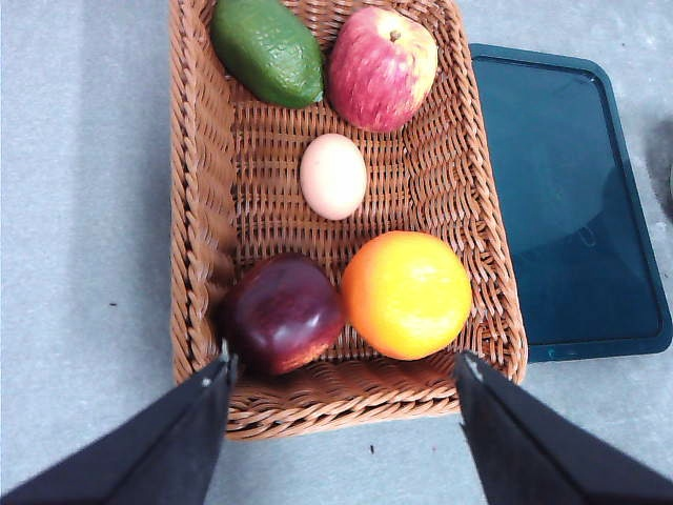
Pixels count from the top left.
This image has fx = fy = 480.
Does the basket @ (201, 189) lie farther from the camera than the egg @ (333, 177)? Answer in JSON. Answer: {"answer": false}
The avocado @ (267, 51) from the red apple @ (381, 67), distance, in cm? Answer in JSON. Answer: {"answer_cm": 7.1}
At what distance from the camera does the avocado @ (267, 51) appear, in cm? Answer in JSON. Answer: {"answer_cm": 29.6}
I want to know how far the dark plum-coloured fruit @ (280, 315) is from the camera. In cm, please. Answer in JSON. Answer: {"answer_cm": 24.1}
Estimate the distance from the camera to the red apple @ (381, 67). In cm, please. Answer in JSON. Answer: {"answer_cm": 29.5}
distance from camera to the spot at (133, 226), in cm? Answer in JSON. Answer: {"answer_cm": 30.2}
